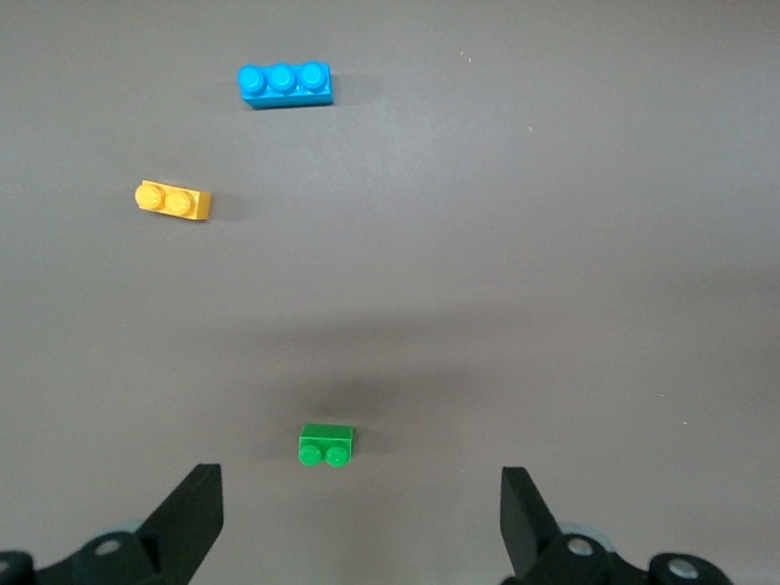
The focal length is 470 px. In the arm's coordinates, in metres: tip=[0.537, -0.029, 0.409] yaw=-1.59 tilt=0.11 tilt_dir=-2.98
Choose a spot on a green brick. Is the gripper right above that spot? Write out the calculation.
Green brick: at (321, 441)
Spot straight below the gripper: (378, 282)
Gap right in the image ~ -0.072 m
Gap up in the image ~ -0.183 m
Image right, in the arm's axes = (cos(yaw), sin(yaw)) = (cos(-1.59), sin(-1.59)) = (-0.019, -1.000)
Image up, in the arm's axes = (-sin(yaw), cos(yaw)) = (1.000, -0.019)
Move = gap right * image right + gap up * image up = -0.072 * (-0.019, -1.000) + (-0.183) * (1.000, -0.019) = (-0.182, 0.075) m
Goal = tip + move = (0.537, -0.029) + (-0.182, 0.075) = (0.355, 0.046) m
Length of the move = sqrt((-0.182)**2 + 0.075**2) = 0.197 m
Lined up (within 0.02 m)? 0.197 >= 0.02, so no
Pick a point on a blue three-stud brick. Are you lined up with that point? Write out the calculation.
Blue three-stud brick: at (280, 85)
Spot straight below the gripper: (378, 282)
Gap right in the image ~ -0.092 m
Gap up in the image ~ 0.215 m
Image right, in the arm's axes = (cos(yaw), sin(yaw)) = (cos(-1.59), sin(-1.59)) = (-0.019, -1.000)
Image up, in the arm's axes = (-sin(yaw), cos(yaw)) = (1.000, -0.019)
Move = gap right * image right + gap up * image up = -0.092 * (-0.019, -1.000) + 0.215 * (1.000, -0.019) = (0.217, 0.088) m
Goal = tip + move = (0.537, -0.029) + (0.217, 0.088) = (0.754, 0.059) m
Length of the move = sqrt(0.217**2 + 0.088**2) = 0.234 m
Lined up (within 0.02 m)? 0.234 >= 0.02, so no
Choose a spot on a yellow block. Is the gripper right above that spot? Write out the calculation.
Yellow block: at (168, 200)
Spot straight below the gripper: (378, 282)
Gap right in the image ~ -0.221 m
Gap up in the image ~ 0.103 m
Image right, in the arm's axes = (cos(yaw), sin(yaw)) = (cos(-1.59), sin(-1.59)) = (-0.019, -1.000)
Image up, in the arm's axes = (-sin(yaw), cos(yaw)) = (1.000, -0.019)
Move = gap right * image right + gap up * image up = -0.221 * (-0.019, -1.000) + 0.103 * (1.000, -0.019) = (0.107, 0.219) m
Goal = tip + move = (0.537, -0.029) + (0.107, 0.219) = (0.644, 0.190) m
Length of the move = sqrt(0.107**2 + 0.219**2) = 0.244 m
Lined up (within 0.02 m)? 0.244 >= 0.02, so no
